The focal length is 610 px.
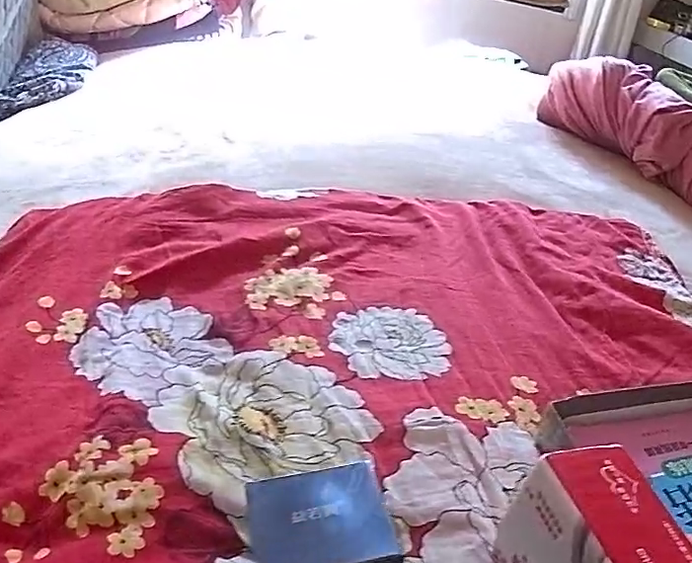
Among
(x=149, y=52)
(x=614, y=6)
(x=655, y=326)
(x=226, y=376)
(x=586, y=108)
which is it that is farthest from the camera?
(x=614, y=6)

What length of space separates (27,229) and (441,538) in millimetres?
551

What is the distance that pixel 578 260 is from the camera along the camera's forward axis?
69.5cm

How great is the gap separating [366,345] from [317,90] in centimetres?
88.8

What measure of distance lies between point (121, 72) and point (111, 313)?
42.36 inches

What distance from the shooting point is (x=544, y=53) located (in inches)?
119.20

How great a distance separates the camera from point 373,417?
0.45m

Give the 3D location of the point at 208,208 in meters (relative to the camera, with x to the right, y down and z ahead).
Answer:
(-0.158, -0.089, 0.692)

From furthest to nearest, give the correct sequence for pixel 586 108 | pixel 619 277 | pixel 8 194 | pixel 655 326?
pixel 586 108
pixel 8 194
pixel 619 277
pixel 655 326

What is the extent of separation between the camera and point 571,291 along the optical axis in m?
0.63

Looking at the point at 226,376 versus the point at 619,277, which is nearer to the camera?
the point at 226,376

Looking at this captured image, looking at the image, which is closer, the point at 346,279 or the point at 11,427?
the point at 11,427

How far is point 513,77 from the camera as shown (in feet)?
5.69

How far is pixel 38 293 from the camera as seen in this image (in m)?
0.55

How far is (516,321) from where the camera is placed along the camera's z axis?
583mm

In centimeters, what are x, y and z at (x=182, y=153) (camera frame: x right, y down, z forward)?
(-25.2, -20.6, 90.4)

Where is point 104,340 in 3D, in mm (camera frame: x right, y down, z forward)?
(-218, 42, 515)

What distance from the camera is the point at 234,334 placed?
21.06 inches

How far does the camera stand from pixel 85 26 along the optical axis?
64.42 inches

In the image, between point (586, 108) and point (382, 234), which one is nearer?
point (382, 234)

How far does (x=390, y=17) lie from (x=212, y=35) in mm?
1263

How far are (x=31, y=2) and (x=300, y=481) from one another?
1.75m

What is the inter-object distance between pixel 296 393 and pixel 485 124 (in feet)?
2.93
